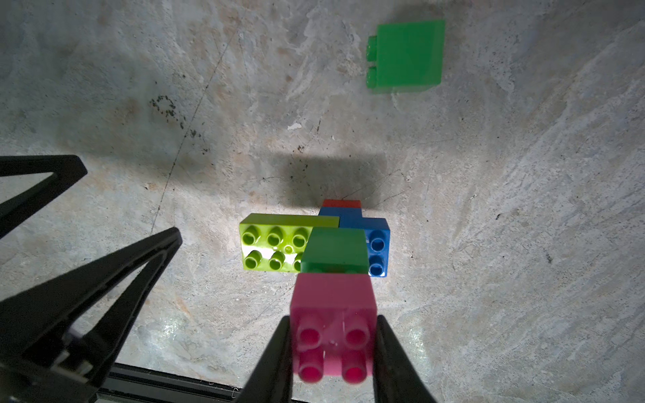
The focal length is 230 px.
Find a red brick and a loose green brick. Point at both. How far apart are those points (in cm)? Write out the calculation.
Red brick: pixel (341, 204), depth ~ 19.0 cm
Loose green brick: pixel (407, 56), depth ~ 14.0 cm
Difference in the image plane ~ 9.4 cm
Depth difference = 19.0 - 14.0 = 5.0 cm
Distance = sqrt(difference in the image plane**2 + depth difference**2) = sqrt(9.4**2 + 5.0**2) = 10.6 cm
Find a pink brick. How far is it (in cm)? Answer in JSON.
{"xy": [333, 296], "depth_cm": 8.6}
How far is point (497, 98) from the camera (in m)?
0.170
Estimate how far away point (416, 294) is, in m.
0.219
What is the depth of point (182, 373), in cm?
26.8
